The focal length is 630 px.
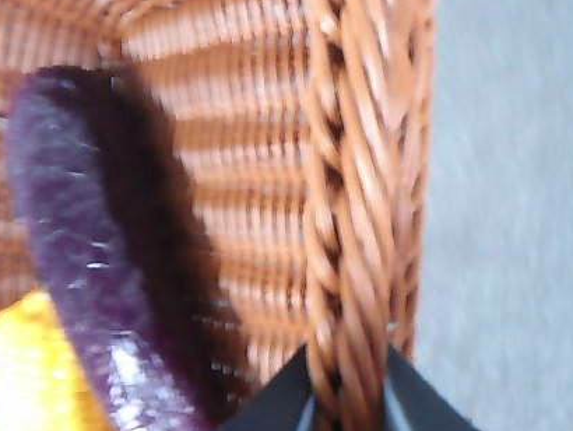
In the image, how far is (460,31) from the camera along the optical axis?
35.3cm

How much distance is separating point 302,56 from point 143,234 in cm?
7.7

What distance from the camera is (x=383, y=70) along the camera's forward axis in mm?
109

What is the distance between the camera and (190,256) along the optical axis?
0.733 feet

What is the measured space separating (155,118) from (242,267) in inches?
2.84

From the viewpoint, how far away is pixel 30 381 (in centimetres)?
21.1

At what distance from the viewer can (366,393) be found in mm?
106

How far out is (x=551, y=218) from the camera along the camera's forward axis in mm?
303

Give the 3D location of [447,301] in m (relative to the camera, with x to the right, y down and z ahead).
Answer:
(0.083, 0.044, 0.316)

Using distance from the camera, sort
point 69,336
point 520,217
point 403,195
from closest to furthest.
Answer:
1. point 403,195
2. point 69,336
3. point 520,217

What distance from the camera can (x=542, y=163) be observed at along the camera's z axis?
31.2cm

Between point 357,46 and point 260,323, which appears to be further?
point 260,323

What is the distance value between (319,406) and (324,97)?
2.14 inches

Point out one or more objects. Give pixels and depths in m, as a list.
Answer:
- eggplant [85, 256]: 0.199 m
- yellow vegetable [30, 396]: 0.210 m

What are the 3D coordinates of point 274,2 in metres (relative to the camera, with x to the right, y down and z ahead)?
(-0.004, -0.070, 0.211)

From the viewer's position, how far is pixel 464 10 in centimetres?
35.5

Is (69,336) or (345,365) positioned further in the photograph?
(69,336)

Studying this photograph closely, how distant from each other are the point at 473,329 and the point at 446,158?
0.306 ft
